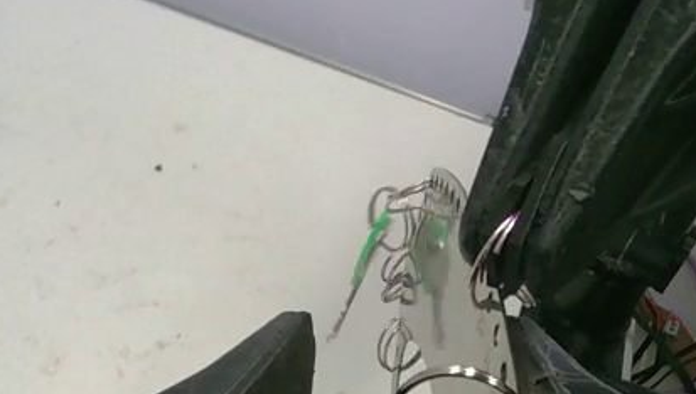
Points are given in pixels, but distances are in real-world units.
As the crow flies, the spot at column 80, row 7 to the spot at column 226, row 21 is 16.0 cm.
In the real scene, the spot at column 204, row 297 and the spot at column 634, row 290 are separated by 28.6 cm, point to point.
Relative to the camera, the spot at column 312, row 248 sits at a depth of 54.9 cm.
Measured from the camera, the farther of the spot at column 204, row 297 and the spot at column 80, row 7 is the spot at column 80, row 7.
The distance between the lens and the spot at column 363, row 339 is 48.8 cm.
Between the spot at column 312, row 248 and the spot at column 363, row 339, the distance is 9.1 cm.
